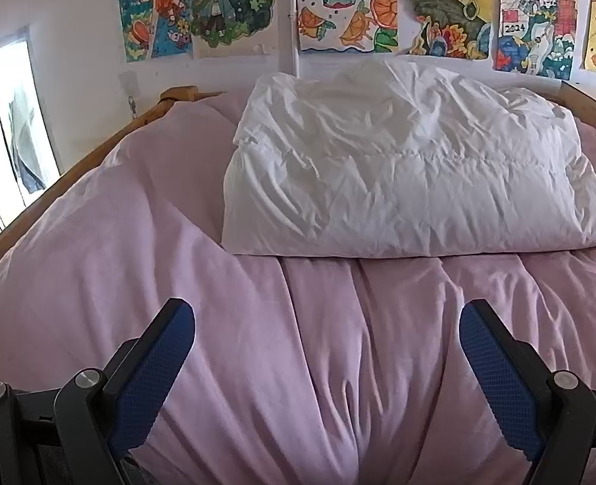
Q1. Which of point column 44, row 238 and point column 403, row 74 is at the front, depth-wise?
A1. Point column 44, row 238.

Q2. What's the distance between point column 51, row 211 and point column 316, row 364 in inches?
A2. About 15.6 in.

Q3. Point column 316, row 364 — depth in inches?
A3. About 12.5 in.

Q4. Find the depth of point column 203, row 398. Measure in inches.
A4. About 10.8 in.

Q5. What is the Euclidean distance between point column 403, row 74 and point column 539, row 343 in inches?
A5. About 14.6 in.

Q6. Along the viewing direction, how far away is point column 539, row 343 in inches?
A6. About 11.7 in.

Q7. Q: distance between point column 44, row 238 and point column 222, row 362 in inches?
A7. About 10.4 in.

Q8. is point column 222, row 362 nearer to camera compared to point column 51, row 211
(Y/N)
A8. Y.

